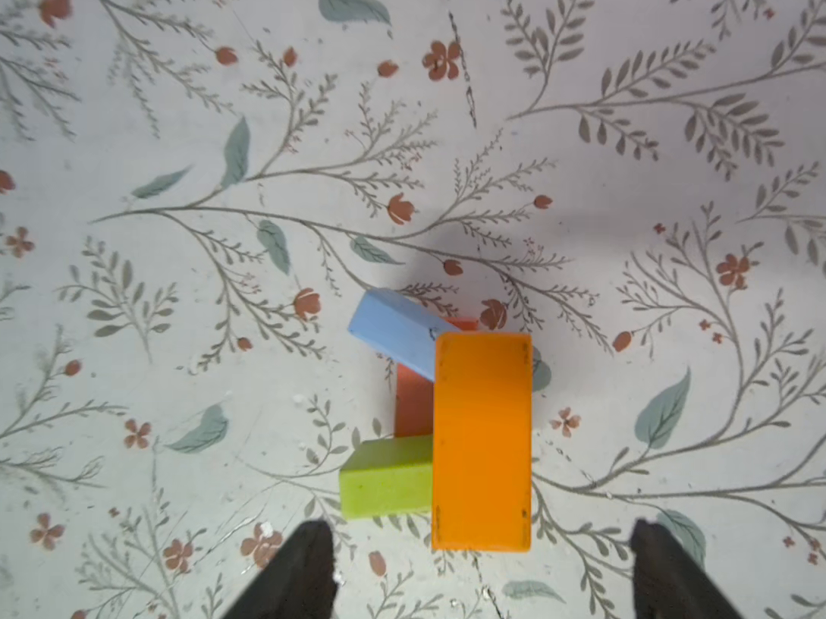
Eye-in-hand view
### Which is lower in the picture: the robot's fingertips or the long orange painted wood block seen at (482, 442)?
The robot's fingertips are lower in the picture.

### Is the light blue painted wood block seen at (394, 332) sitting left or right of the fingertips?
For the light blue painted wood block seen at (394, 332), it's left.

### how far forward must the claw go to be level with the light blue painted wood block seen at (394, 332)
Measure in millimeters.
77mm along the approach axis.

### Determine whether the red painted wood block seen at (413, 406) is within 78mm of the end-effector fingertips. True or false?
False.

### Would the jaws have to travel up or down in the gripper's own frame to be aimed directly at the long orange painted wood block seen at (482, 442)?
In the gripper's frame, pointing straight at the long orange painted wood block seen at (482, 442) requires the gripper to move down.

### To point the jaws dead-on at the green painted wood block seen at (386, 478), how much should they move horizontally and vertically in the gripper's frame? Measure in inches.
To center the green painted wood block seen at (386, 478) on the tool axis, the gripper moves 1.2in left and 1.7in down.

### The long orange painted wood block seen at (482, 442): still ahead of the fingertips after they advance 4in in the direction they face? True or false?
False.

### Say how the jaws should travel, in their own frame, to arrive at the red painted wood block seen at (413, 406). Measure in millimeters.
Using the gripper's own axes, the move from the fingertips to the red painted wood block seen at (413, 406) is 25mm left, 45mm down and 88mm forward.

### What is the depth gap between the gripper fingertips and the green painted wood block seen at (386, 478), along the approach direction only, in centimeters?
The green painted wood block seen at (386, 478) is 5.5cm ahead.

